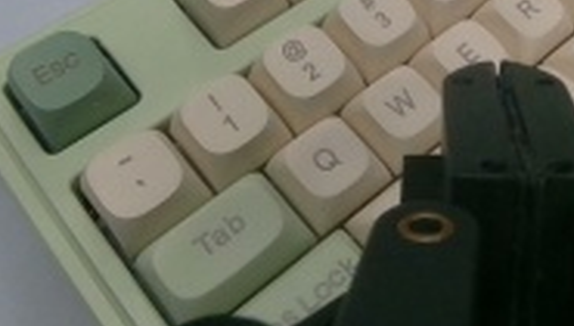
1. Say the depth of the spot at [268, 141]. In millimeters, please.
about 133 mm
2. Say the depth of the spot at [395, 243]. In millimeters, please.
about 68 mm
3. Say the depth of the spot at [308, 206]. In millimeters, please.
about 128 mm
